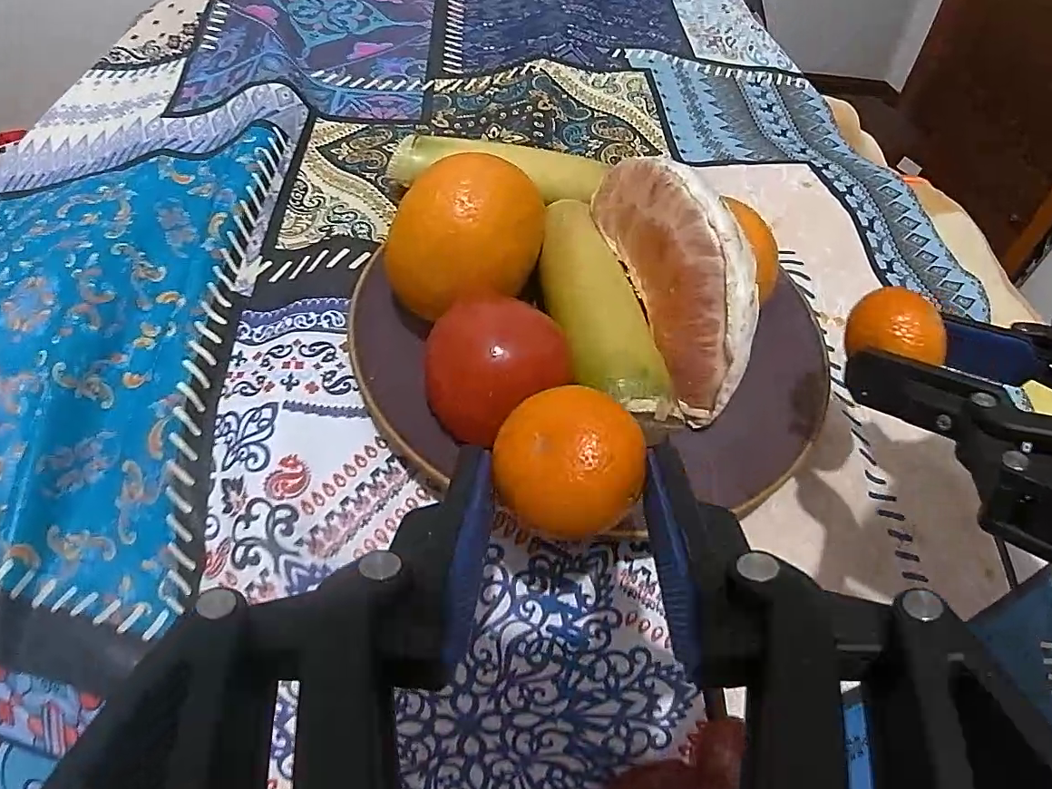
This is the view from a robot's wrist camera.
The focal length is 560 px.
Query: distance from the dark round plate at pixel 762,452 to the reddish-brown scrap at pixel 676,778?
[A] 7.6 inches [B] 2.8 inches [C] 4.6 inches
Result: [C] 4.6 inches
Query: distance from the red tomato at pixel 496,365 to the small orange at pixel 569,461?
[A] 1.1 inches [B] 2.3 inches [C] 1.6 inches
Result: [B] 2.3 inches
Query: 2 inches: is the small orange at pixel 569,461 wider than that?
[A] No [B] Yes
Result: [A] No
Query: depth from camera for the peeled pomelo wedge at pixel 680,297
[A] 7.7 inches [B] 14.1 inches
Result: [A] 7.7 inches
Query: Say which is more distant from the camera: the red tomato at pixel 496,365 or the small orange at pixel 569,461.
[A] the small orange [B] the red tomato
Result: [B] the red tomato
